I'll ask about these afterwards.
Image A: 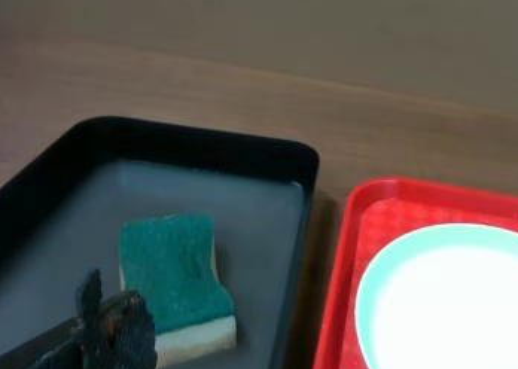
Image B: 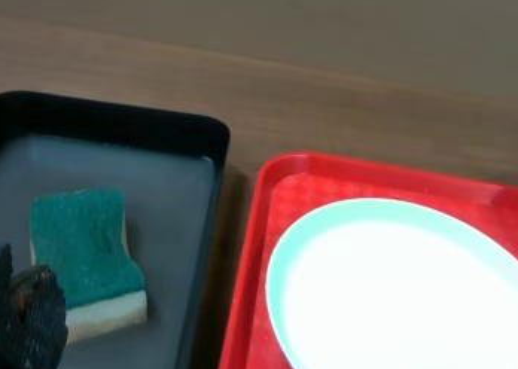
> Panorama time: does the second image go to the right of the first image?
Yes
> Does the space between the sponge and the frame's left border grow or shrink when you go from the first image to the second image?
Shrink
